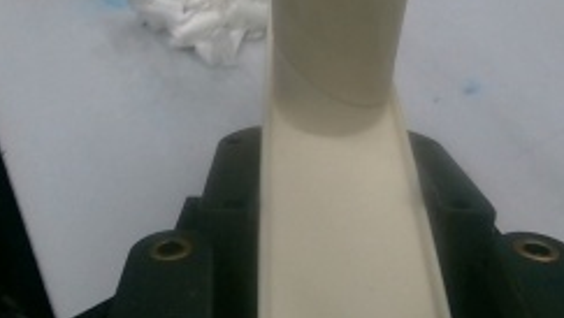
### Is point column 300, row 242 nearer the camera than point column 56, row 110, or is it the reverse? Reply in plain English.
Of point column 300, row 242 and point column 56, row 110, nearest the camera position is point column 300, row 242.

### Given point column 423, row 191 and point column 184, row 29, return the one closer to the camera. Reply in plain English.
Comparing point column 423, row 191 with point column 184, row 29, the nearer to the camera is point column 423, row 191.

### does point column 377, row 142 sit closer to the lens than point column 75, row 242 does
yes

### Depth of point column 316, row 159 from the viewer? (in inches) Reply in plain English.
The depth of point column 316, row 159 is 3.7 in.

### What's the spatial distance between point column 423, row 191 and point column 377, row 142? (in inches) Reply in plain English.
As the crow flies, point column 423, row 191 to point column 377, row 142 is 0.5 in.

